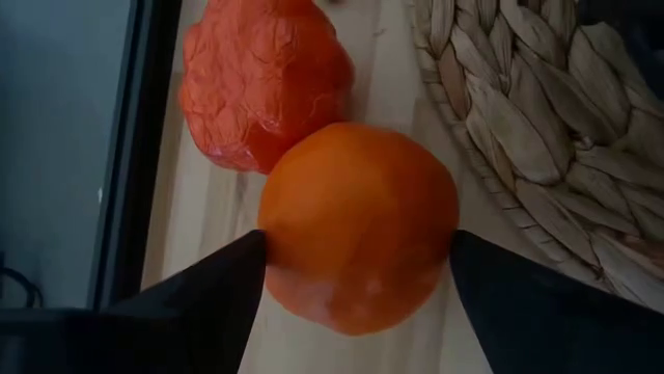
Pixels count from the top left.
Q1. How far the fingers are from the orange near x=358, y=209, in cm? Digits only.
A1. 2.2

